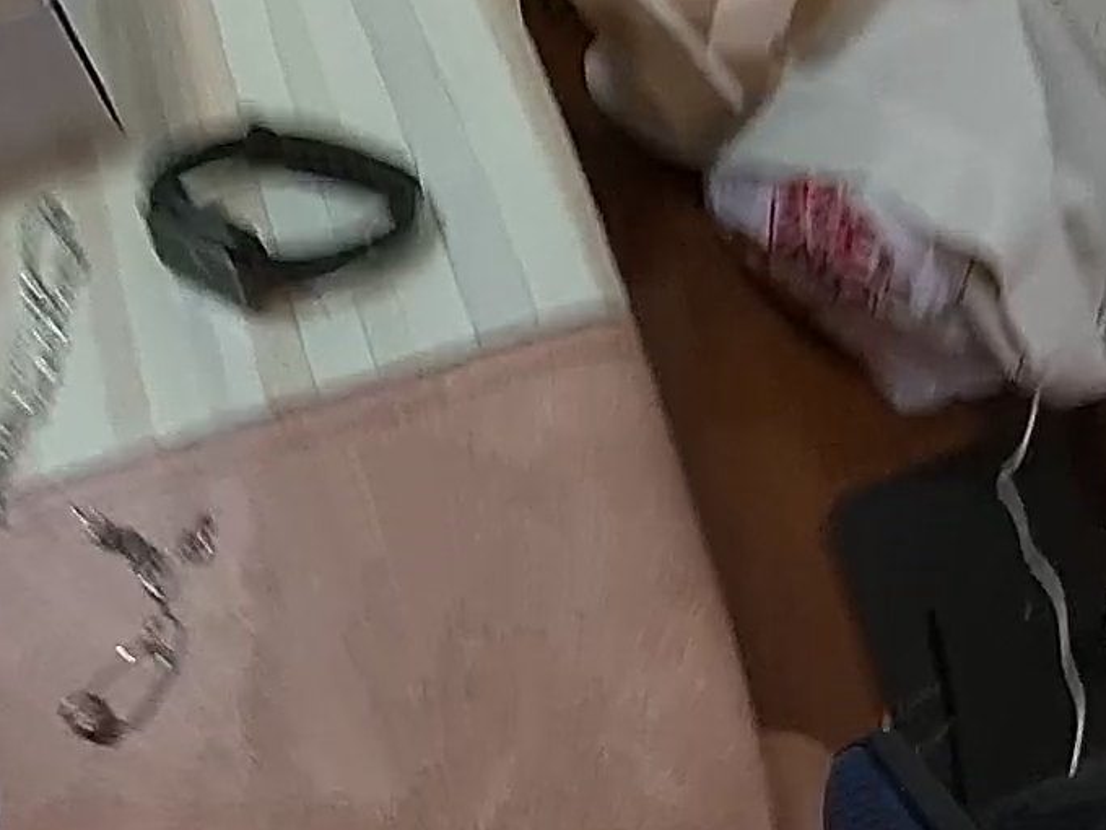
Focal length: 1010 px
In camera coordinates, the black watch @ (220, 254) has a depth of 25.3 centimeters.
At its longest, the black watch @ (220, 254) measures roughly 7.4 centimeters.
